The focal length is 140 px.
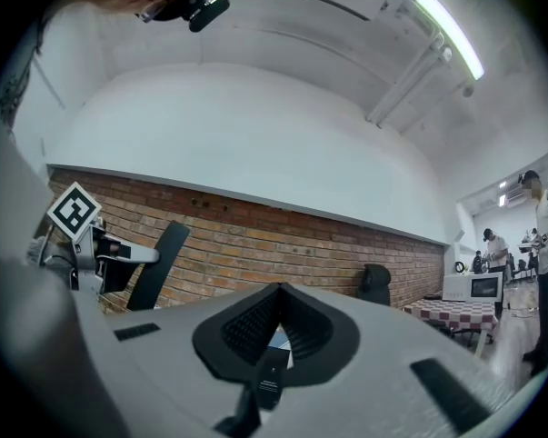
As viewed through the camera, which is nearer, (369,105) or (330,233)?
(330,233)

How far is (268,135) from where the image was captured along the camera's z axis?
812 mm

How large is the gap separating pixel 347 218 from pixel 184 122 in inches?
49.89

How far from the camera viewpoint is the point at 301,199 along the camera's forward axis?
2.385 feet

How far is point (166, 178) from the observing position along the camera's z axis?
2.025 ft

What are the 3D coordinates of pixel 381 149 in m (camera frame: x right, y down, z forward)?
(1.090, -0.711, 1.075)

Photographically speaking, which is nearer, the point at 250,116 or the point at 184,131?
the point at 184,131

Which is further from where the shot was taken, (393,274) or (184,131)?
(393,274)

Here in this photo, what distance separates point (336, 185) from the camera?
805 mm

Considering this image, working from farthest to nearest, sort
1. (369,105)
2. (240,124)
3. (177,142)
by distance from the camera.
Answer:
(369,105) → (240,124) → (177,142)

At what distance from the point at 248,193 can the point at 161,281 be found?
55.0 cm

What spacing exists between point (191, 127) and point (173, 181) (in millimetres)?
406

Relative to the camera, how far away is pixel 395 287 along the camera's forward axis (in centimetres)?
84.8

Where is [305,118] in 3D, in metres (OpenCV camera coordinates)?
(0.252, -0.819, 0.944)

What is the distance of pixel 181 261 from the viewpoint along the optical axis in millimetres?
646

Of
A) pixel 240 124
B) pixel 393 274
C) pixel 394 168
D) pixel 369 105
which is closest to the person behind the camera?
pixel 240 124

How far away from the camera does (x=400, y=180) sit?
1009 millimetres

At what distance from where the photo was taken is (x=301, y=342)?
75 mm

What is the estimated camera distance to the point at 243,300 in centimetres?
7.9

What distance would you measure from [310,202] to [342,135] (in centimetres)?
76.2

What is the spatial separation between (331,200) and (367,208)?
0.989 feet

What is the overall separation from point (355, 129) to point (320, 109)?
40.0 centimetres

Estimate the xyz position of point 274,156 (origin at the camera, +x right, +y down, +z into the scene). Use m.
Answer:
(-0.002, -0.372, 0.771)
